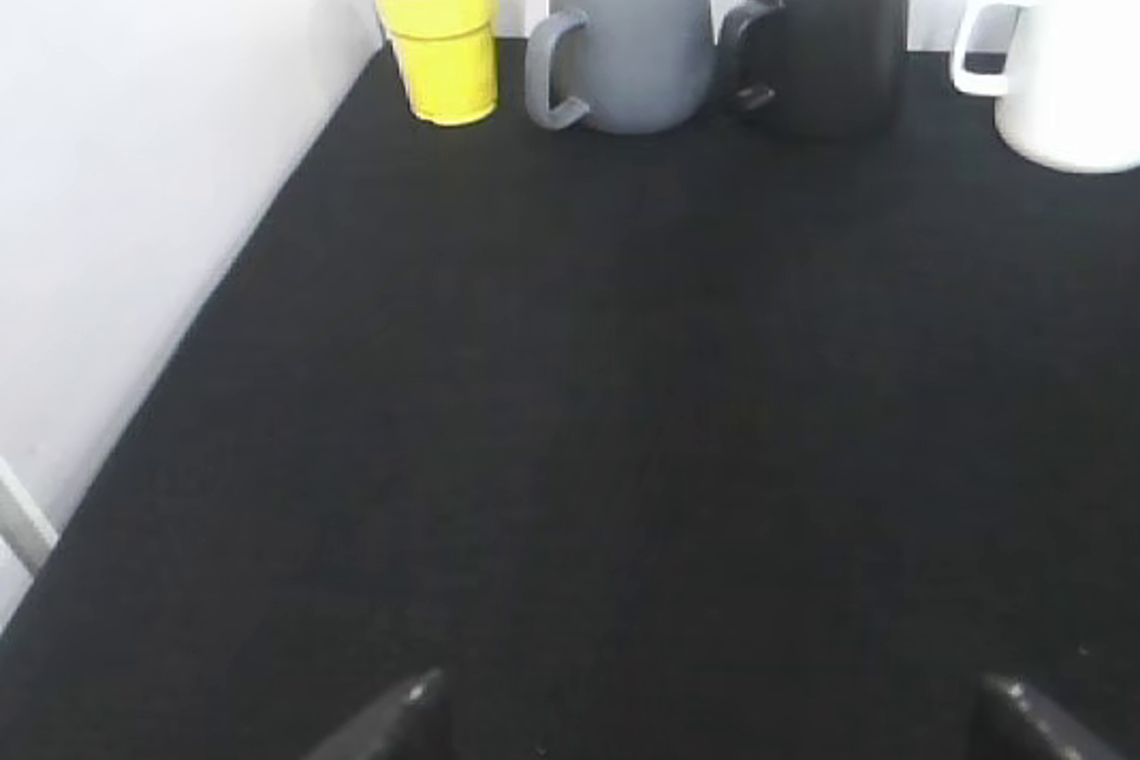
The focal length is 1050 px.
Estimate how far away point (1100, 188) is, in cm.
50.5
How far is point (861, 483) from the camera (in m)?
0.374
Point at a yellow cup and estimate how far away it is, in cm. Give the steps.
Pixel: (440, 54)
Edges: (398, 60), (496, 60)
Span in pixels = 496 − 398 = 98 px
True span ≈ 5.0 cm
Distance = focal length × true span ÷ span in pixels = 1050 × 5.0 ÷ 98 = 53.6 cm
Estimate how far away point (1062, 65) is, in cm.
48.9
